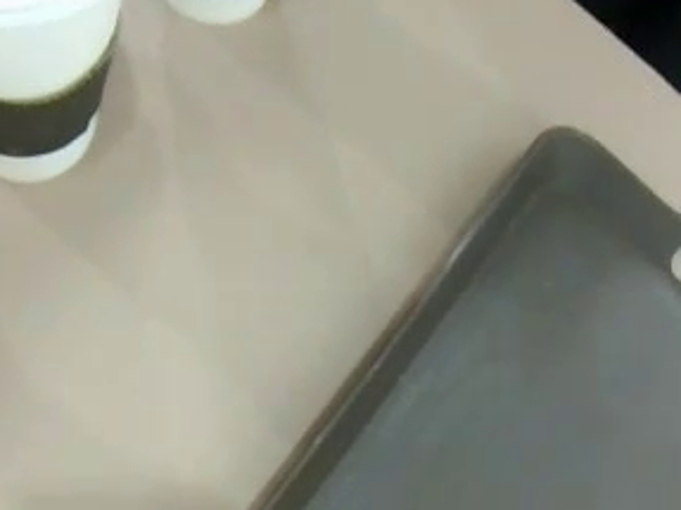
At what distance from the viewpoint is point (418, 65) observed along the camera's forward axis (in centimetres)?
45.7

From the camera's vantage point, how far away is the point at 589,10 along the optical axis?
56.4 centimetres

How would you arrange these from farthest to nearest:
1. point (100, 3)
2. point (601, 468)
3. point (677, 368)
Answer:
1. point (677, 368)
2. point (601, 468)
3. point (100, 3)

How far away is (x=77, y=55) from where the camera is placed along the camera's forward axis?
285 mm

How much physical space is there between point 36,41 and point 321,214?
184 mm

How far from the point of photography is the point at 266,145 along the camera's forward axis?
41.6 cm

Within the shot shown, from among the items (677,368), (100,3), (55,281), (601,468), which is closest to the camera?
(100,3)

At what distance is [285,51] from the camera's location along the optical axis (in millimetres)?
436

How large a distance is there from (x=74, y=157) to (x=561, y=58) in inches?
11.09

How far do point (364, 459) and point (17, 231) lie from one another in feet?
0.613

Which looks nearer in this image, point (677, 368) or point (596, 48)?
point (677, 368)

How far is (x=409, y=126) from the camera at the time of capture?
0.442m

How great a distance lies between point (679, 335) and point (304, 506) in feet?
0.757

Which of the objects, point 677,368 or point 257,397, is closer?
point 257,397

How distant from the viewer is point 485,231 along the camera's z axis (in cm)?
40.7

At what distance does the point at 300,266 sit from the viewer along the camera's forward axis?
1.315 ft

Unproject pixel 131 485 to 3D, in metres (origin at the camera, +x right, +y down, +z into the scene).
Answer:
(-0.089, 0.096, 0.348)

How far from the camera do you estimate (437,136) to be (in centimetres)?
44.5

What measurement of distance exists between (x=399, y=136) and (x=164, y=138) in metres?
0.119

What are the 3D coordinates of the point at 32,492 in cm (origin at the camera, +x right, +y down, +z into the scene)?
(-13.0, 9.7, 33.5)

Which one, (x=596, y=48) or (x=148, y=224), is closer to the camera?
(x=148, y=224)

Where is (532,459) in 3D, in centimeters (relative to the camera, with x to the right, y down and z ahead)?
(9.3, 9.7, 40.0)

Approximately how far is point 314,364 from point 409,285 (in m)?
0.062
